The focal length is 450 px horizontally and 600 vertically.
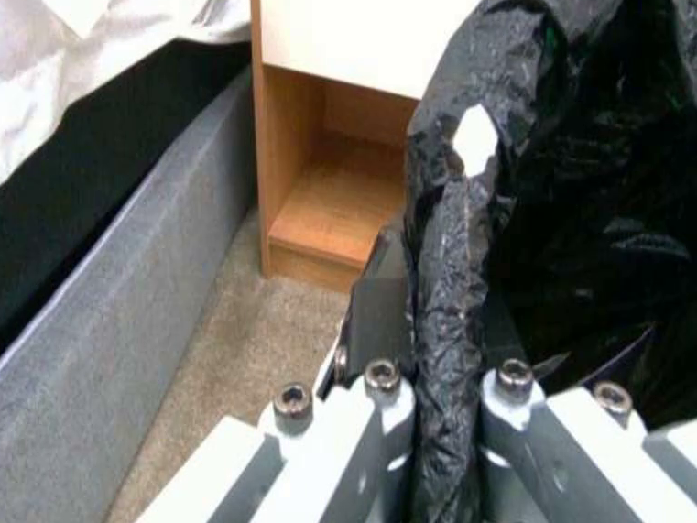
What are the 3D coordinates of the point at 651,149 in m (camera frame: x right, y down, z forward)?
(0.105, -0.029, 0.147)

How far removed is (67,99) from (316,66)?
0.959 ft

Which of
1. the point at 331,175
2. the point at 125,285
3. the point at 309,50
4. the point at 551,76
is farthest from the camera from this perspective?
the point at 331,175

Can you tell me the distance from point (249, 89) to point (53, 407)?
0.503 meters

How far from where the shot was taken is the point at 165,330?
574 millimetres

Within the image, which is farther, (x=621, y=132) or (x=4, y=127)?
(x=4, y=127)

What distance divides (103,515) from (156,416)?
10.8cm

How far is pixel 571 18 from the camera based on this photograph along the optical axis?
0.121 metres

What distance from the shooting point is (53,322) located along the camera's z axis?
423 mm

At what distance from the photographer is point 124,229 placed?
512 mm

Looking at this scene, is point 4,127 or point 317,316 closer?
point 4,127

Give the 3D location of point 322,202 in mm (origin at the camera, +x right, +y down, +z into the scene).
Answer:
(-42, -77, 786)

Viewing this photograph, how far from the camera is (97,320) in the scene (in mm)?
445

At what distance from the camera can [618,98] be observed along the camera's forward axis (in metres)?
0.144

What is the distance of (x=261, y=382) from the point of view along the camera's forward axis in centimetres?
63.3

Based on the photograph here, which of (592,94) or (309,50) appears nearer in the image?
(592,94)

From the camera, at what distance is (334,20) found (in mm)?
533

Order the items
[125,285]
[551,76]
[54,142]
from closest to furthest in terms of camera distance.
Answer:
[551,76]
[54,142]
[125,285]

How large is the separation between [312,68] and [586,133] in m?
0.468

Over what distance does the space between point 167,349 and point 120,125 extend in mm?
212

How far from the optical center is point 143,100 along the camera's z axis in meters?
0.530

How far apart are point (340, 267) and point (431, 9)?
33.4cm

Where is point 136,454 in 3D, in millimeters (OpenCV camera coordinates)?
(-251, 173, 547)
